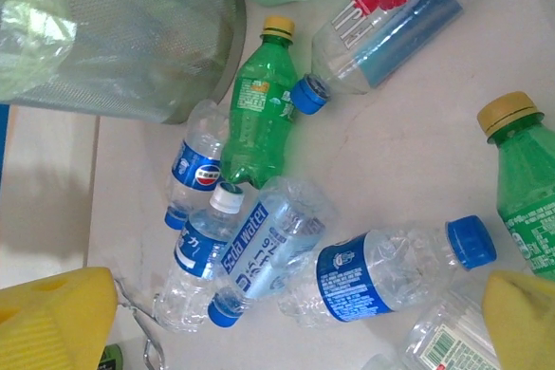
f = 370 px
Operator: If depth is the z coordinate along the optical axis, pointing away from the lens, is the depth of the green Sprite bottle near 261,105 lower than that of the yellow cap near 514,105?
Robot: no
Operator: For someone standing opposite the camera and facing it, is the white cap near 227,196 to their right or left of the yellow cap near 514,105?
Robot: right
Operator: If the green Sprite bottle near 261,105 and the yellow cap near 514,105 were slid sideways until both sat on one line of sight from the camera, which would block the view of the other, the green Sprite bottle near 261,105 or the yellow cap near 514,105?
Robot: the yellow cap
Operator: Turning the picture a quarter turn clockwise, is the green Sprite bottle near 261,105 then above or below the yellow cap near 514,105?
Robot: above
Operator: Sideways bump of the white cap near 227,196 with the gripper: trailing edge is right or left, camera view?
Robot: right
